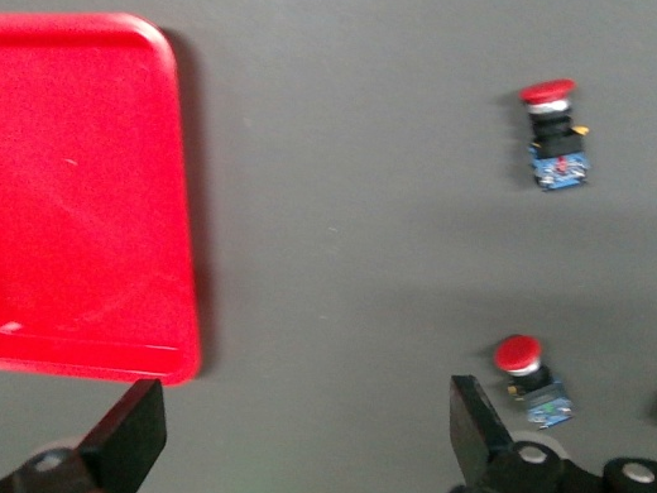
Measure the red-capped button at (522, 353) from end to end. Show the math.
Physical size ≈ 3.6 cm
Edge pixels: (495, 353), (540, 353)
Size in the image = 540 − 495 = 45 px
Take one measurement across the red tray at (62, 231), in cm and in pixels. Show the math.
Physical size ≈ 33.8 cm
Edge pixels: (66, 14), (66, 374)
Size in the image = 374 − 14 = 360 px
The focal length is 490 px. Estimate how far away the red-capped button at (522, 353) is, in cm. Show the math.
Distance = focal length × physical size / size in the image = 490 × 3.6 / 45 = 39.2 cm
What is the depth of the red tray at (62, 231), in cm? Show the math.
Distance = focal length × physical size / size in the image = 490 × 33.8 / 360 = 46.0 cm
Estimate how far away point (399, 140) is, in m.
0.402
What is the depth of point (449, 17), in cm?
37.0
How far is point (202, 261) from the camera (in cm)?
45.8
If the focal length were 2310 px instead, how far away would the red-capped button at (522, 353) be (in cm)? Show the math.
Distance = focal length × physical size / size in the image = 2310 × 3.6 / 45 = 184.8 cm
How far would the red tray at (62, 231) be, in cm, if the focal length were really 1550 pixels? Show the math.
Distance = focal length × physical size / size in the image = 1550 × 33.8 / 360 = 145.5 cm
